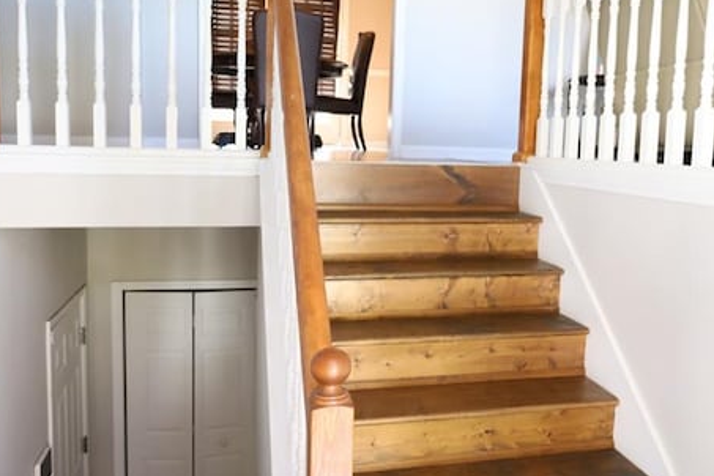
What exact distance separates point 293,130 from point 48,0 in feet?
8.90

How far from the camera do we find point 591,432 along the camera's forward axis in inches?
88.3

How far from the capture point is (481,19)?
4483 millimetres

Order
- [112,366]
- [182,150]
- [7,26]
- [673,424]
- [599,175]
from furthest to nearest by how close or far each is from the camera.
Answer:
[112,366] → [7,26] → [182,150] → [599,175] → [673,424]

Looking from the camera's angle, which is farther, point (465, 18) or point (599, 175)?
point (465, 18)

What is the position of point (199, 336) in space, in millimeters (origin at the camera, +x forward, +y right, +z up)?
(4674, -1046, -656)

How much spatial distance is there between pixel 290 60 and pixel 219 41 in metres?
4.50

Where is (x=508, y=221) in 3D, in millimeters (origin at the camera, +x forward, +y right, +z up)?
(2787, 631, 69)

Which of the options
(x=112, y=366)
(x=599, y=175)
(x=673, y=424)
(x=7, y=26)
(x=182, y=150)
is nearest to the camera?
(x=673, y=424)

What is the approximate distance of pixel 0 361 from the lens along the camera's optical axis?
106 inches

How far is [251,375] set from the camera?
477 cm

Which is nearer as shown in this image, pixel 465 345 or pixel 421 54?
pixel 465 345

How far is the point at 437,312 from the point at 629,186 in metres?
0.83

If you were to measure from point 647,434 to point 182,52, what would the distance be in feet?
10.7

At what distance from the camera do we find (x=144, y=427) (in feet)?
15.3

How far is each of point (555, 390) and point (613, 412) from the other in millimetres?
201

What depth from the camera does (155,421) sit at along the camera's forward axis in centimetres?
468

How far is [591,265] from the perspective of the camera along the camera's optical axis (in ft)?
8.03

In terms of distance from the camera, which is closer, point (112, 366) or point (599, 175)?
point (599, 175)

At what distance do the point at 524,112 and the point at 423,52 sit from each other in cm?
174

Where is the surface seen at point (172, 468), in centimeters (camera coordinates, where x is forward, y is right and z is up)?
(475, -123, -155)

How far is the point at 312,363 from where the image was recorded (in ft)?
4.09

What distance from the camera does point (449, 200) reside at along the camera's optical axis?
3023 mm
